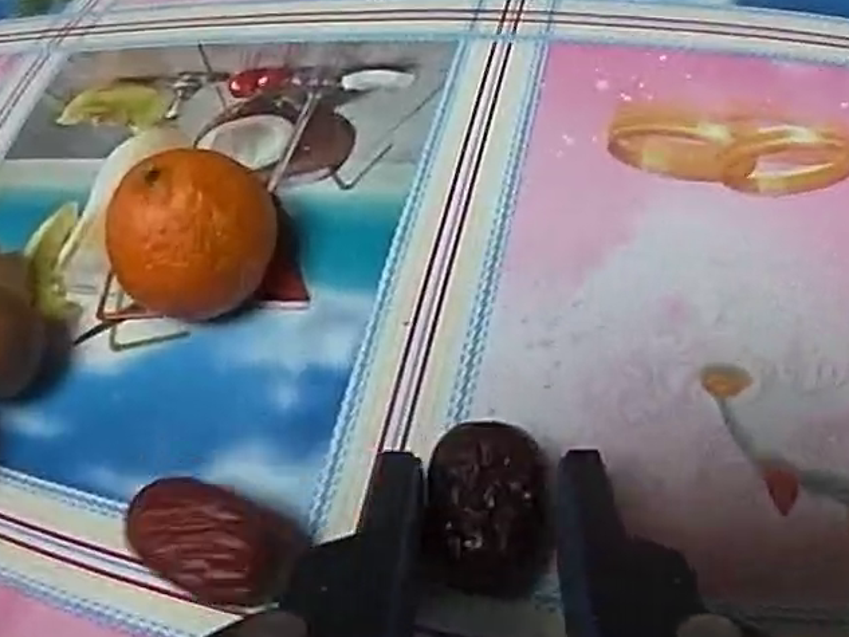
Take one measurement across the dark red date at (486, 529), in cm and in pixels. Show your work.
Physical size ≈ 2.7 cm
Edge pixels: (486, 421), (486, 596)
Apparent size = 596 - 421 = 175 px
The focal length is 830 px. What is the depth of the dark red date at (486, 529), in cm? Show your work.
Depth = focal length · physical size / apparent size = 830 · 2.7 / 175 = 12.8 cm
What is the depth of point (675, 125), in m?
0.175
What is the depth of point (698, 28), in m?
0.195
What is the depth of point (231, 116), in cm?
19.5
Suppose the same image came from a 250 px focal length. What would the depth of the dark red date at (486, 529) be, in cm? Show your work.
Depth = focal length · physical size / apparent size = 250 · 2.7 / 175 = 3.9 cm
